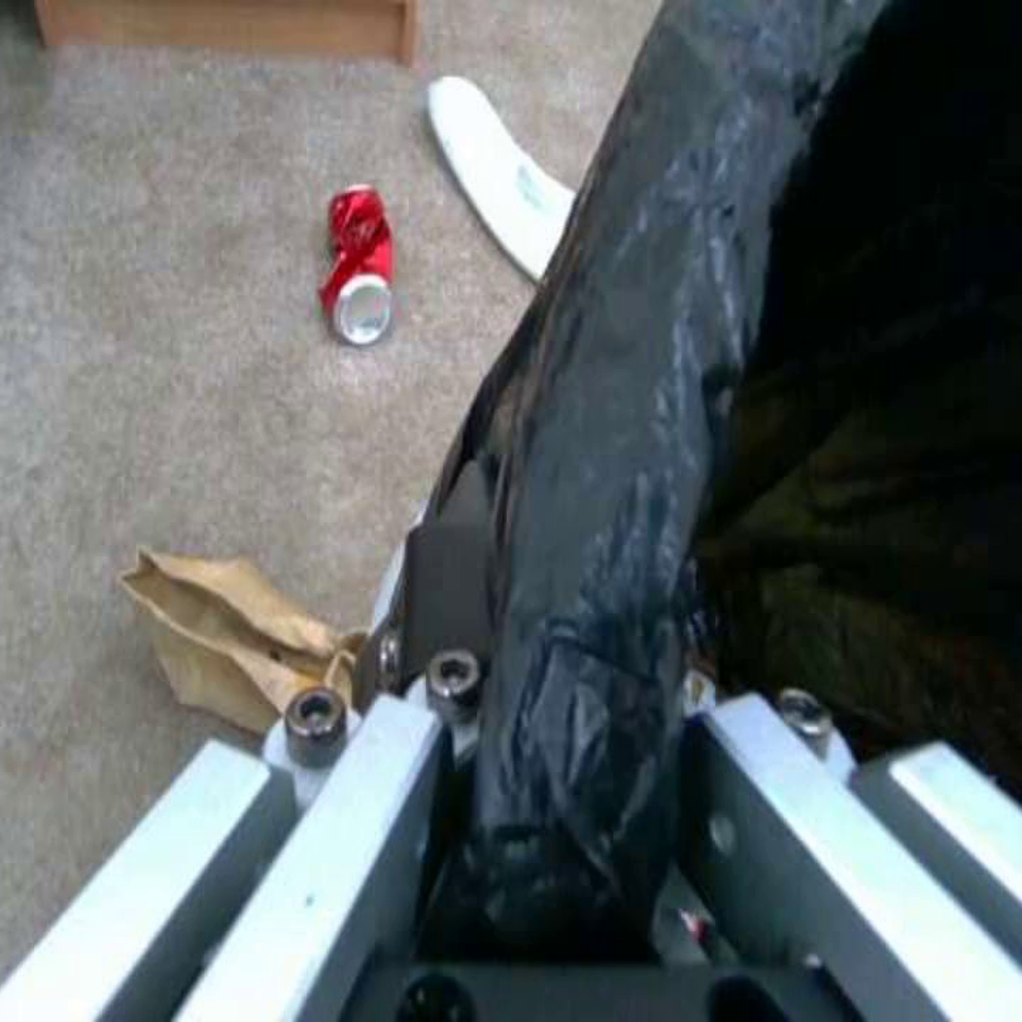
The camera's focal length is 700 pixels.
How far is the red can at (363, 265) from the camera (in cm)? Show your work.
Real size ~ 5.5 cm
Edge pixels: (332, 264), (393, 267)
Size in the image = sqrt((393 - 332)**2 + (267 - 264)**2) = 61 px
Depth = focal length * real size / size in the image = 700 * 5.5 / 61 = 63.1 cm
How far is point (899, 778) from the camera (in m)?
0.084
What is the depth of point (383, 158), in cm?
73.0
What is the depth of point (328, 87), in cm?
76.3
